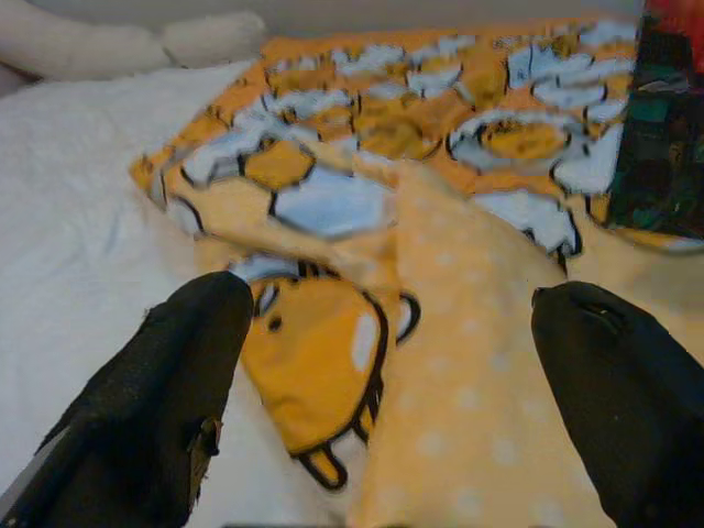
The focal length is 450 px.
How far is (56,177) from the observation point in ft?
2.242

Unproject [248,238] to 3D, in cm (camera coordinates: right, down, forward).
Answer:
(-8.5, -2.1, 36.2)

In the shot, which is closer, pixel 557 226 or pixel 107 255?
pixel 557 226

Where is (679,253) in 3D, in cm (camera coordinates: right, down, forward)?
(25.6, -0.8, 35.5)

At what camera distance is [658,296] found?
1.054 ft

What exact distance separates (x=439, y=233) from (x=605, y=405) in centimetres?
24.8

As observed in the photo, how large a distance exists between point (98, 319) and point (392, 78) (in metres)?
0.671

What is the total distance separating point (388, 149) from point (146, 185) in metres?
0.293

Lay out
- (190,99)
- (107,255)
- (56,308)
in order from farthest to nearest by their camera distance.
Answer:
(190,99), (107,255), (56,308)

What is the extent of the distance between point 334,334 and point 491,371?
113 mm

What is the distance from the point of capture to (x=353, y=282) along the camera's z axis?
33.7 cm

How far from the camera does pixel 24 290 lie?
1.472ft

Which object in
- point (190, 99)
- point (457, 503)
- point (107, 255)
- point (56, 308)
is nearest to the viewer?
point (457, 503)

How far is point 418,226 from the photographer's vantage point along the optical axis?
33.4 cm

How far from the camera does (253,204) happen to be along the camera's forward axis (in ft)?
1.246

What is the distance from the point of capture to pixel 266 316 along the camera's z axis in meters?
0.322

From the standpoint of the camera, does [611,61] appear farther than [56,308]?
Yes

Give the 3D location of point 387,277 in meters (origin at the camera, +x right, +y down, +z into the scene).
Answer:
(0.024, 0.010, 0.329)

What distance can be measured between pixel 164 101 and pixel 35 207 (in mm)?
430

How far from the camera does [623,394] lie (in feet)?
0.233

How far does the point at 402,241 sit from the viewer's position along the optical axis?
1.089 feet

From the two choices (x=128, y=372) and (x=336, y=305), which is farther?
(x=336, y=305)

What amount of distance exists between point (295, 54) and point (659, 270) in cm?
98.9
